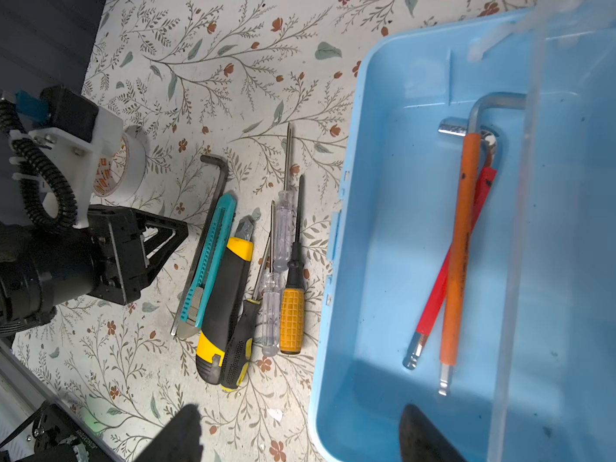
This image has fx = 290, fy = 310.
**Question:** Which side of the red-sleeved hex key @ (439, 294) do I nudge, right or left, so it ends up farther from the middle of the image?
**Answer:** Left.

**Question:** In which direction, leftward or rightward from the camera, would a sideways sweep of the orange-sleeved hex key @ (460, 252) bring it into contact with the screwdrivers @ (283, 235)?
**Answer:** Leftward.

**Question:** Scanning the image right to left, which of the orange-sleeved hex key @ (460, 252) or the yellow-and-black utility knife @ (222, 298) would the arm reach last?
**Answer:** The yellow-and-black utility knife.

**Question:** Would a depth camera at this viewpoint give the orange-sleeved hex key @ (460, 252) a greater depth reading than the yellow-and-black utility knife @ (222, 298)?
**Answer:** No.

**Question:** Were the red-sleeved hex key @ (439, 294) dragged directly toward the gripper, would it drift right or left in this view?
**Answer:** Left.

